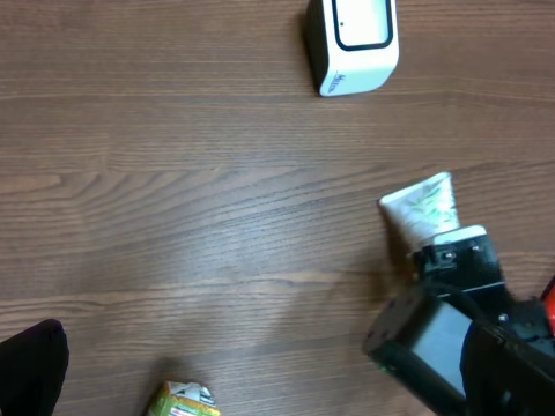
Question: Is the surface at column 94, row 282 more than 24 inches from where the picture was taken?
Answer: nope

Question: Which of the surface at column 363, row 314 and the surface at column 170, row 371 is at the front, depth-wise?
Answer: the surface at column 170, row 371

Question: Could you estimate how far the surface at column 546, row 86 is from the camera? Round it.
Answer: 22 inches

